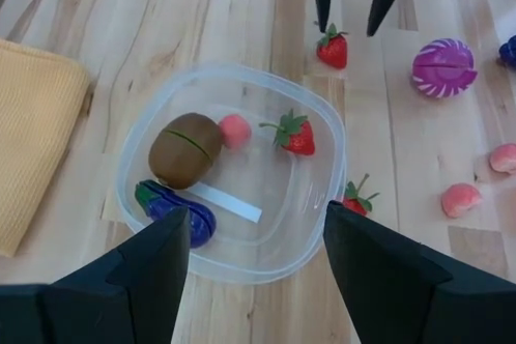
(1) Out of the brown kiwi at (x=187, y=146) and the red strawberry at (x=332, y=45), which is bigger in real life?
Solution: the brown kiwi
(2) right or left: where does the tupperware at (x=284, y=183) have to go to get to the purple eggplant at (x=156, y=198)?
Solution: left
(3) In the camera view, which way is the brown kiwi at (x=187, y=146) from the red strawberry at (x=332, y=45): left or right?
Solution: left
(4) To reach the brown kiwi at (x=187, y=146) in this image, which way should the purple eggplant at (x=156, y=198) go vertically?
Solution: up
